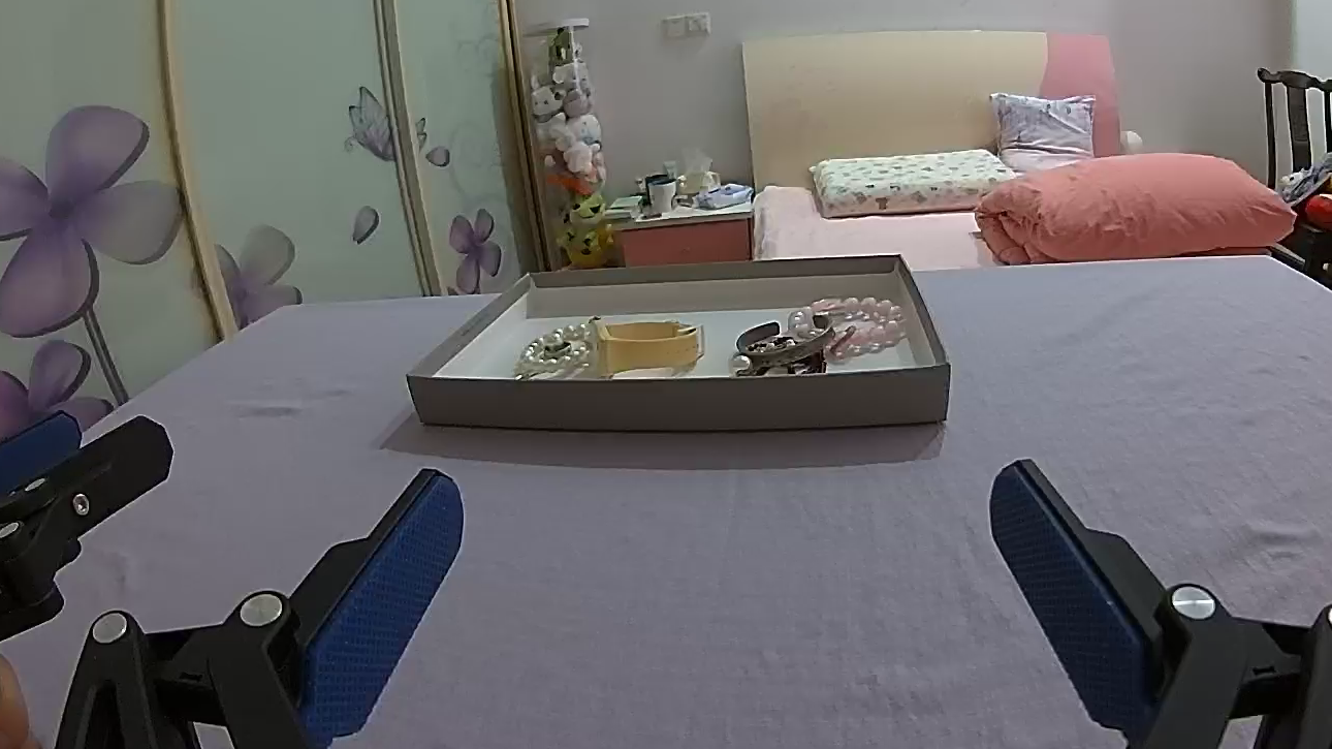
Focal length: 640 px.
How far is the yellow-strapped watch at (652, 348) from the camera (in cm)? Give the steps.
True span ≈ 6.9 cm
Opposite edges: (596, 348), (701, 348)
Span in the image = 701 - 596 = 105 px
Depth = focal length × true span / span in the image = 640 × 6.9 / 105 = 42.1 cm
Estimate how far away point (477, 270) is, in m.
1.98
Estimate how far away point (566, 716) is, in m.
0.18
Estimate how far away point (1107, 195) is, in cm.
115.3
